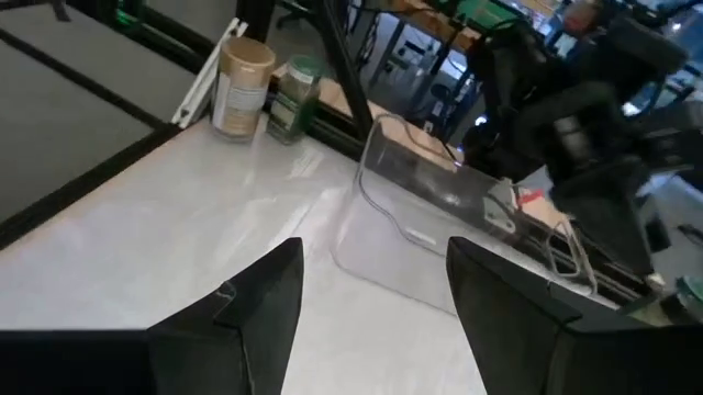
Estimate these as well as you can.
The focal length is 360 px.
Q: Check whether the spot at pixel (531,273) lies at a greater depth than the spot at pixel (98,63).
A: No.
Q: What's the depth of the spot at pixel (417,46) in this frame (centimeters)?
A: 286.2 centimeters, roughly.
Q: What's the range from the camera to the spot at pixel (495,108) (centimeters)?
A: Around 41.9 centimeters.
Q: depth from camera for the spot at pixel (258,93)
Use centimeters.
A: Approximately 40.6 centimeters.
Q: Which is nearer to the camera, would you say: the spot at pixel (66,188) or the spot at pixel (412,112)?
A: The spot at pixel (66,188).
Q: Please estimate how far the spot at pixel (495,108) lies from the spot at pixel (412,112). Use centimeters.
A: Estimated: 207.0 centimeters.
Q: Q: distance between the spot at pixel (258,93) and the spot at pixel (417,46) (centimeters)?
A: Straight line: 276.1 centimeters.
